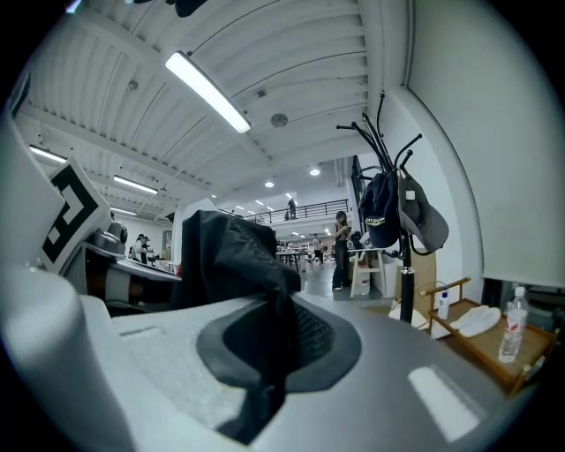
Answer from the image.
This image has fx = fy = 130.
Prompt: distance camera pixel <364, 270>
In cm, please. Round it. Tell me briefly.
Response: From the viewpoint of this photo, pixel <364, 270> is 185 centimeters away.

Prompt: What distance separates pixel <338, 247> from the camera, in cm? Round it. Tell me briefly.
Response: Seen from the camera, pixel <338, 247> lies at a depth of 252 centimeters.

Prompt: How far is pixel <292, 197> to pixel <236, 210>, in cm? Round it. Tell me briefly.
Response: As the crow flies, pixel <292, 197> to pixel <236, 210> is 215 centimeters.

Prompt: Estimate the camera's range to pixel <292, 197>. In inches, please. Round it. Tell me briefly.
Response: The distance between the lens and pixel <292, 197> is 186 inches.

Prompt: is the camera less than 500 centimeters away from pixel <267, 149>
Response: Yes

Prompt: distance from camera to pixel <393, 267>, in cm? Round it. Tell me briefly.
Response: The distance from the camera to pixel <393, 267> is 154 centimeters.

